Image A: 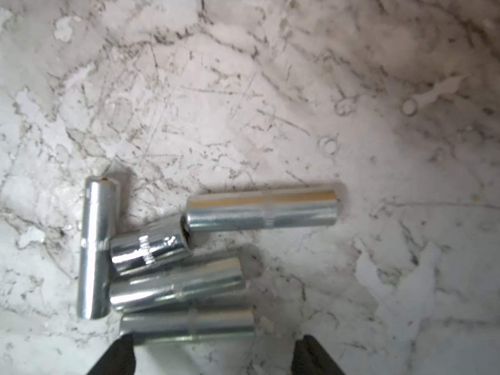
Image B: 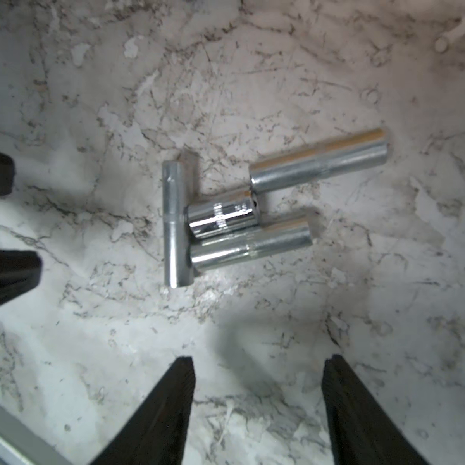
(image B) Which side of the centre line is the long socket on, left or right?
right
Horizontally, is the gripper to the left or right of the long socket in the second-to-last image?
right
